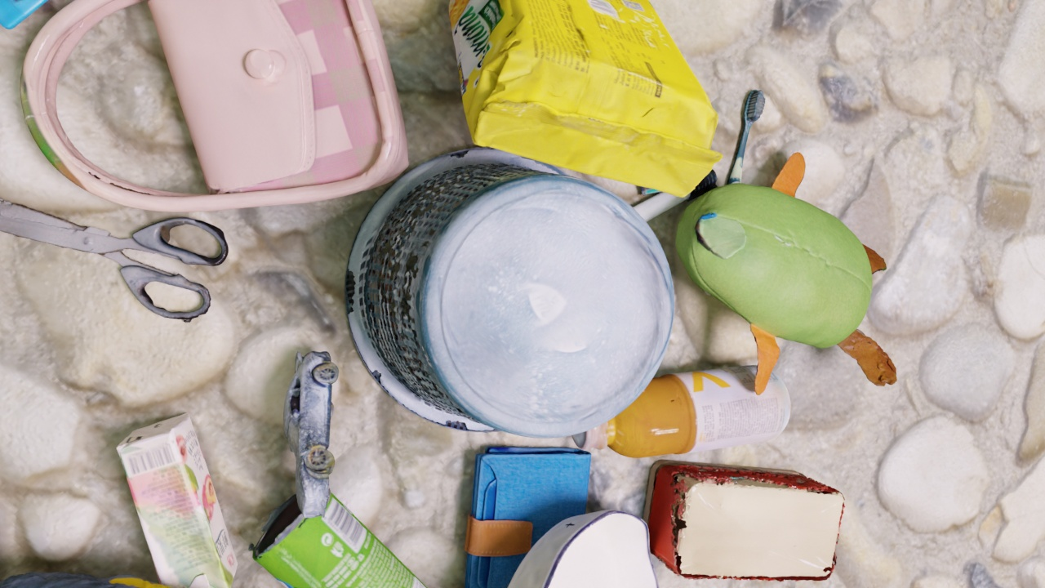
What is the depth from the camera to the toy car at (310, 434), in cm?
51.9
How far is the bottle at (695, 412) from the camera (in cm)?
63.5
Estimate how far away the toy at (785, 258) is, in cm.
64.4
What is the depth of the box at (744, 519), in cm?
65.6
